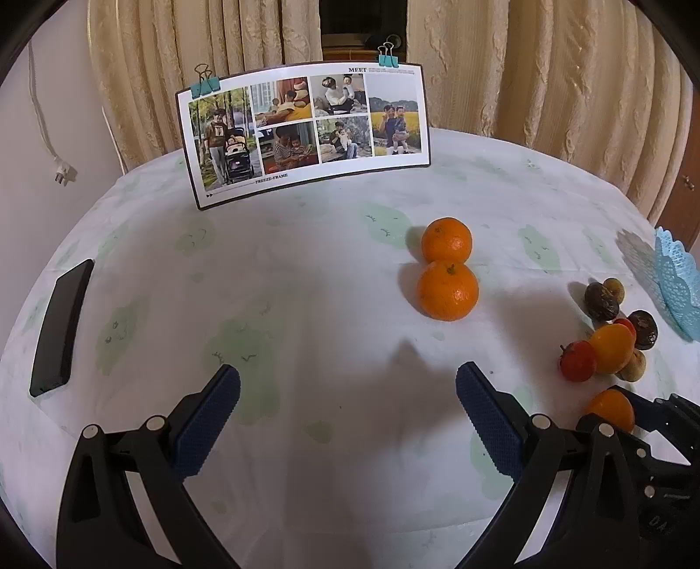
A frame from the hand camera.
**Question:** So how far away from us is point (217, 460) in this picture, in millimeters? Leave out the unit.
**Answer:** 107

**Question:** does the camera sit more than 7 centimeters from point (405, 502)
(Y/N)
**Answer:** Y

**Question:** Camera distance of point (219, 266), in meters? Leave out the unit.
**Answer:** 0.201

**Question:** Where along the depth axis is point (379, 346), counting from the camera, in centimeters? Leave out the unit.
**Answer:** 15.3

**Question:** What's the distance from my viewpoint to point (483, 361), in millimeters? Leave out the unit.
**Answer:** 143

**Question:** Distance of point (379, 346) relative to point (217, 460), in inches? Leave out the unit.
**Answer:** 4.4

